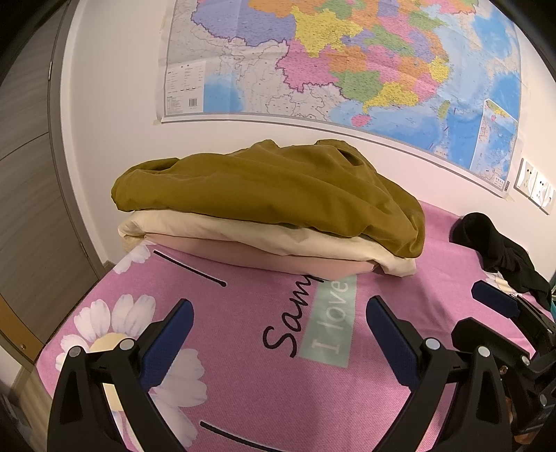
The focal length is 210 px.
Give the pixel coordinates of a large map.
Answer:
(348, 59)

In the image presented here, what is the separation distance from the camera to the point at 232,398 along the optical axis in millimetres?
135

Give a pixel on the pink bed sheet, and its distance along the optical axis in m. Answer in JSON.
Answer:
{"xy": [278, 400], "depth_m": 0.138}

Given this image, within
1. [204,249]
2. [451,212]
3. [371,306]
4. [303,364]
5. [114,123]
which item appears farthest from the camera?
[114,123]

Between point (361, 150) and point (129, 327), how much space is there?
47.5cm

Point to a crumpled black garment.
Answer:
(500, 250)

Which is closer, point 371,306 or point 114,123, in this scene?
point 371,306

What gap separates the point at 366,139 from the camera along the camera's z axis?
14.42 inches

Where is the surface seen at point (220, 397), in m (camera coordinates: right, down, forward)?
(-0.046, 0.129, 0.134)

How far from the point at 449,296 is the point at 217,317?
320mm

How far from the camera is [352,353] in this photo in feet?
0.580

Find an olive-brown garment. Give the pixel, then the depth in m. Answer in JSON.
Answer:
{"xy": [271, 188], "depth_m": 0.223}

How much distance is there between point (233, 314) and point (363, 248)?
15.7cm

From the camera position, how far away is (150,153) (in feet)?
1.748

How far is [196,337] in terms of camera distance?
177mm

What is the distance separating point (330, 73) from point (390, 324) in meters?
0.430

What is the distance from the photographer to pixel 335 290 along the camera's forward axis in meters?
0.241

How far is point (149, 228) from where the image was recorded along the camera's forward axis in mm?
267

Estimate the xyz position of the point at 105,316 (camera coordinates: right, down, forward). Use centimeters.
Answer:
(-19.1, 8.6, 16.9)

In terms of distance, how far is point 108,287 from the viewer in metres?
0.199

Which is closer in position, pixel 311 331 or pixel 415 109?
pixel 311 331
